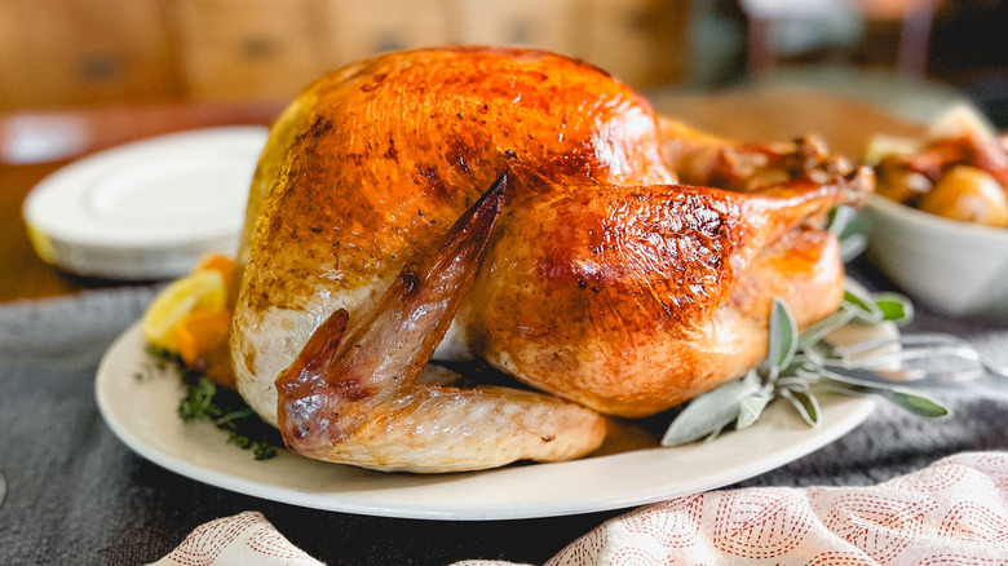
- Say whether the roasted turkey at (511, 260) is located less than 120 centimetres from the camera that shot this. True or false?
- True.
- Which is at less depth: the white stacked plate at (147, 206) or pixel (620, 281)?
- Pixel (620, 281).
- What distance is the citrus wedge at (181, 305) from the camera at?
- 62.2 centimetres.
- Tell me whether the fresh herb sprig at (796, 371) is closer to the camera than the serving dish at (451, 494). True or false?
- False.
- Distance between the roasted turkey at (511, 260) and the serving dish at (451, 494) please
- 11.3 centimetres.
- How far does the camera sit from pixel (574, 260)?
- 49.8 centimetres.
